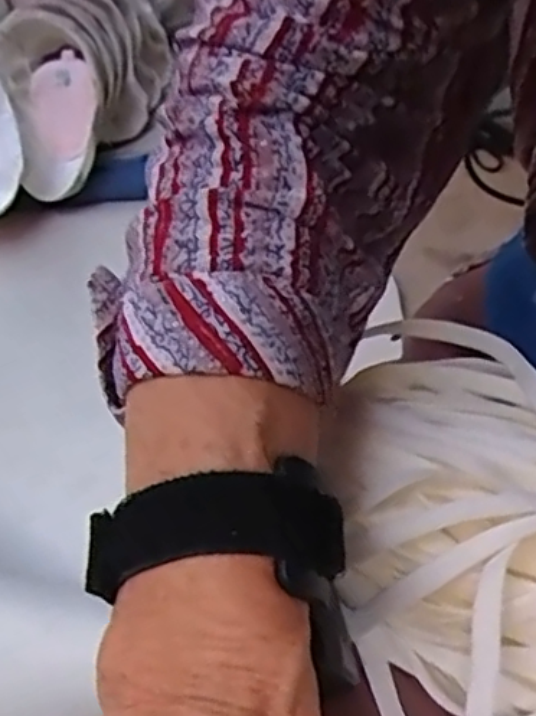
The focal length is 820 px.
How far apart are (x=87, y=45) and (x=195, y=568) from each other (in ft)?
3.207

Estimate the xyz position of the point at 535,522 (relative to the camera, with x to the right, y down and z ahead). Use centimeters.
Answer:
(8.0, 4.9, 23.7)

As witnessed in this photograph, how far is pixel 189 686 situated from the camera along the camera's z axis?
0.583 ft

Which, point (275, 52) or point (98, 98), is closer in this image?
point (275, 52)

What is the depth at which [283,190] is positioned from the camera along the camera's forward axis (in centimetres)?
23.5

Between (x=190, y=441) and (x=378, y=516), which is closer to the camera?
(x=190, y=441)

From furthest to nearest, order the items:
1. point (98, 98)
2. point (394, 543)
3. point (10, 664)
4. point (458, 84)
point (98, 98) → point (10, 664) → point (458, 84) → point (394, 543)

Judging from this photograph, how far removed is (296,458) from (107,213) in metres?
0.862

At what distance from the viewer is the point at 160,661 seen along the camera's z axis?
18.4 centimetres

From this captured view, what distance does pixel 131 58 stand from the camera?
1073 mm

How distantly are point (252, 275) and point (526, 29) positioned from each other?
0.359ft

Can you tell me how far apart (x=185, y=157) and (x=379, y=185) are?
0.228 feet

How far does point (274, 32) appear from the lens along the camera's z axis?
0.238m

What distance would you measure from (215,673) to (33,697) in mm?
482

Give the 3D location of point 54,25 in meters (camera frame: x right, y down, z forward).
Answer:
(-0.264, -0.413, 1.069)

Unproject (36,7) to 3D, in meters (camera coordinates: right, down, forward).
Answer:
(-0.286, -0.435, 1.073)

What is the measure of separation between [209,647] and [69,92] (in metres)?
0.960

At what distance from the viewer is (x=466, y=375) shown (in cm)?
31.0

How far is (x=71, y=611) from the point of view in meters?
0.622

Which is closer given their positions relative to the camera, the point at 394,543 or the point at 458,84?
the point at 394,543

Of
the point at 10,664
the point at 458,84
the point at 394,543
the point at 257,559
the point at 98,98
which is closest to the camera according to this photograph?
the point at 257,559

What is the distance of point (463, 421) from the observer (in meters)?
0.284

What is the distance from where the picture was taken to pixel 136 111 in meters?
1.063
